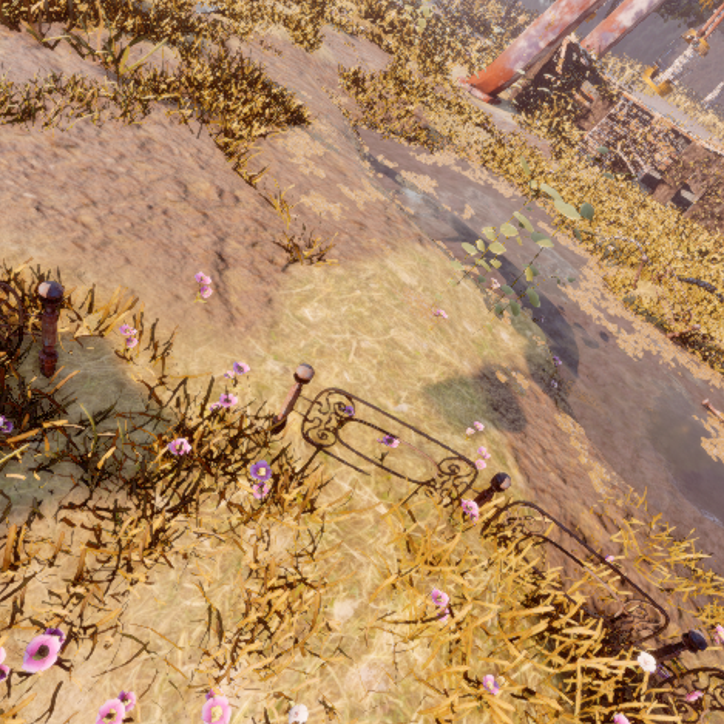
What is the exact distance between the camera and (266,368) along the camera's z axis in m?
5.37

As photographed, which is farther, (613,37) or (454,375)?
(613,37)

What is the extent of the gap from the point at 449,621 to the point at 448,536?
1.00m

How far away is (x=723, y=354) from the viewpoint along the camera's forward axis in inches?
511

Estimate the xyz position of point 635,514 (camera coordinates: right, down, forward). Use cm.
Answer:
(384, 214, 682)

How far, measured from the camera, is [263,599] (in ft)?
11.1

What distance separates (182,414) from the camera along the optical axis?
421 cm

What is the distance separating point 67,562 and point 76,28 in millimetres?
9994

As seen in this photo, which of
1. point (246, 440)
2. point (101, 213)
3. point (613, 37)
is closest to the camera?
point (246, 440)

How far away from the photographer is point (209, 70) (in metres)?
10.5

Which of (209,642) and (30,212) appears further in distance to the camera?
(30,212)

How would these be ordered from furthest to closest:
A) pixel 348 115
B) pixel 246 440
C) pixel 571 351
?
pixel 348 115 → pixel 571 351 → pixel 246 440

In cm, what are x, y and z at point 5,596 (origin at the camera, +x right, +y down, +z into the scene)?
(-206, 136, 295)

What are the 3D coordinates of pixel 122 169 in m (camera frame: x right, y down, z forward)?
(-3.25, -2.64, 6.83)

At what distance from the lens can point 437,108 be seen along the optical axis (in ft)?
54.7

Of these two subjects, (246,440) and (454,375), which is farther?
(454,375)

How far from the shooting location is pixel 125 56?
27.6 ft

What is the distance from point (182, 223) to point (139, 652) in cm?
513

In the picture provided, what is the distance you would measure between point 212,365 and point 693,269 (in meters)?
17.0

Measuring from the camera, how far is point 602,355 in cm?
1047

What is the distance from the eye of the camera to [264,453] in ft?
15.1

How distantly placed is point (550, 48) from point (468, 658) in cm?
2748

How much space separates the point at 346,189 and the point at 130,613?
8.06 metres
